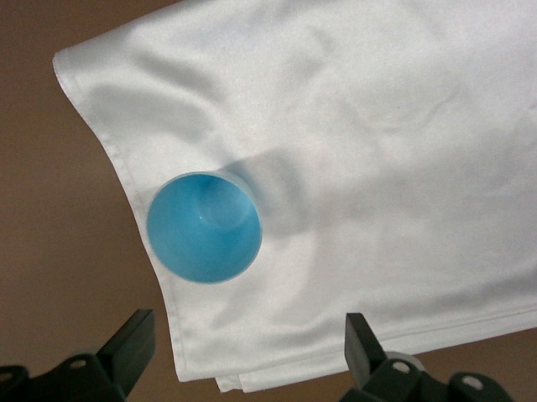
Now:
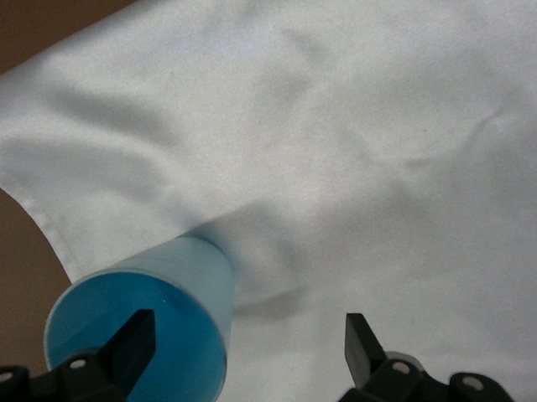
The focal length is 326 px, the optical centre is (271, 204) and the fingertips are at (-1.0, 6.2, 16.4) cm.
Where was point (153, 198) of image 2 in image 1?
[200, 140]
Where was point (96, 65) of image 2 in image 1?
[169, 37]
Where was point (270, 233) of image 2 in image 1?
[284, 172]
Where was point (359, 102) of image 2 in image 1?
[355, 83]
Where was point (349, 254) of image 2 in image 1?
[339, 192]
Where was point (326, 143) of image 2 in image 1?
[330, 110]
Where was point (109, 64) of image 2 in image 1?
[179, 37]
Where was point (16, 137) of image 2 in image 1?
[107, 85]
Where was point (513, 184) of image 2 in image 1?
[453, 150]
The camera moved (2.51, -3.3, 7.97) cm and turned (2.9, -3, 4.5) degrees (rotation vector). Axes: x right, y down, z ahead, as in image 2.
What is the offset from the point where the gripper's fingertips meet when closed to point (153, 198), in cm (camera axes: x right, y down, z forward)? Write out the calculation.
Match in image 1: (200, 140)
Lens distortion: small
Without the rotation = (200, 140) rotated by (-2.9, 3, -4.5) degrees = (214, 163)
Disparity in x = 214 - 153 = 61 px
Pixels from centre = 214 - 271 = -57 px
Depth = (focal length * move right - pixels from centre * move ahead) / disparity = (326 * 2.51 - (-57) * 7.97) / 61 = (818.26 - (-454.29)) / 61 = 1272.55 / 61 = 20.9 cm
Right of the camera = (x - centre x) * depth / focal length = (153 - 271) * 20.9 / 326 = -7.6 cm
Down from the camera = (y - centre y) * depth / focal length = (198 - 204) * 20.9 / 326 = -0.4 cm
From the fingertips = (right, down, depth) - fingertips = (-7.6, -0.4, 20.9) - (-1.0, 6.2, 16.4) = (-6.6, -6.6, 4.5) cm
Between the fingers? no
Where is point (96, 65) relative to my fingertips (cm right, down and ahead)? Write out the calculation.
Match in image 1: (169, 37)
Lens distortion: small
Without the rotation = (169, 37) rotated by (-2.9, 3, -4.5) degrees = (178, 67)
Disparity in x = 178 - 96 = 82 px
Pixels from centre = 178 - 271 = -93 px
Depth = (focal length * move right - pixels from centre * move ahead) / disparity = (326 * 2.51 - (-93) * 7.97) / 82 = (818.26 - (-741.21)) / 82 = 1559.47 / 82 = 19.0 cm
Right of the camera = (x - centre x) * depth / focal length = (96 - 271) * 19.0 / 326 = -10.2 cm
Down from the camera = (y - centre y) * depth / focal length = (65 - 204) * 19.0 / 326 = -8.1 cm
From the fingertips = (right, down, depth) - fingertips = (-10.2, -8.1, 19.0) - (-1.0, 6.2, 16.4) = (-9.2, -14.3, 2.6) cm
Between the fingers? no
